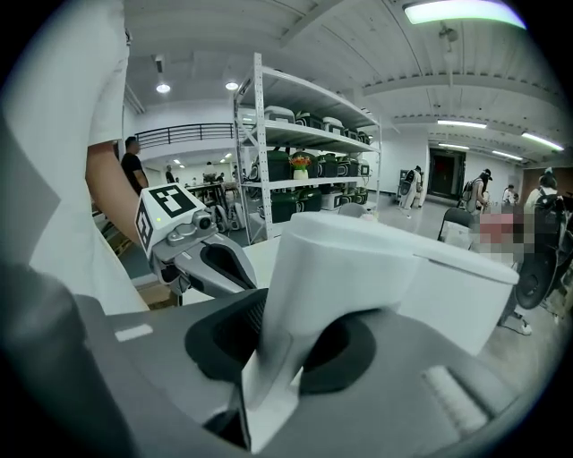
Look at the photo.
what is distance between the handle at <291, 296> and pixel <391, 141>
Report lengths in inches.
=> That's roughly 257.3 in.
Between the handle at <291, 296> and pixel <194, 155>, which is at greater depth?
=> Pixel <194, 155> lies farther out.
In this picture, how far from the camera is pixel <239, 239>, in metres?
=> Looks like 1.828 m.
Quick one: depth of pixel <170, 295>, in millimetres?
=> Somewhere near 960 mm.
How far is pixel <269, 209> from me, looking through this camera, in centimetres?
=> Somewhere near 97.7 cm.
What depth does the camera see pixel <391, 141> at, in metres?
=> About 3.928 m from the camera.
